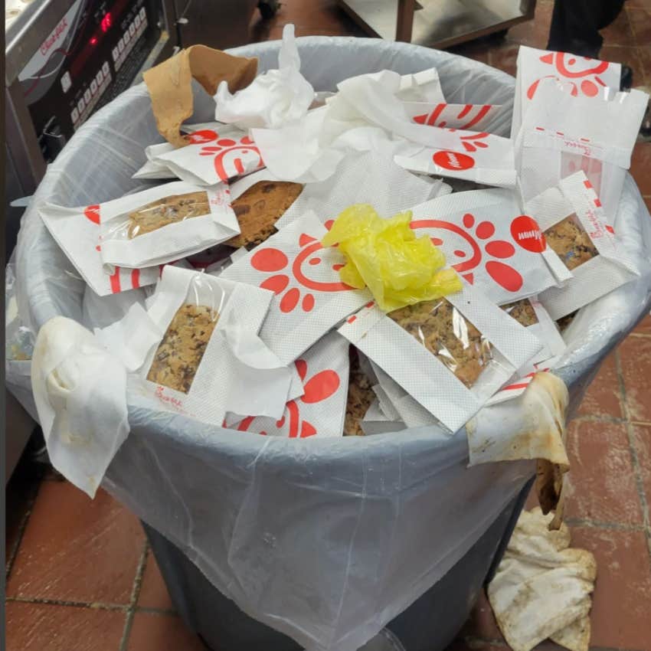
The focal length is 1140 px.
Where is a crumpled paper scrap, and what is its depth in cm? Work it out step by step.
Location: (79, 400)
Edge pixels: (62, 316), (94, 495)
Apparent span = sqrt((94 - 62)^2 + (495 - 316)^2) = 182 px
True span ≈ 16.0 cm
Distance from the camera = focal length * true span / apparent span = 1140 * 16.0 / 182 = 100.2 cm
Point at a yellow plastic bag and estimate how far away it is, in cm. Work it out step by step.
Location: (389, 259)
Edge pixels: (334, 224), (447, 294)
Apparent span = sqrt((447 - 334)^2 + (294 - 224)^2) = 133 px
True span ≈ 12.5 cm
Distance from the camera = focal length * true span / apparent span = 1140 * 12.5 / 133 = 107.1 cm
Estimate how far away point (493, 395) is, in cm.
101.2
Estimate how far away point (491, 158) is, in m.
1.205
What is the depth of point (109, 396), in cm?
97.4
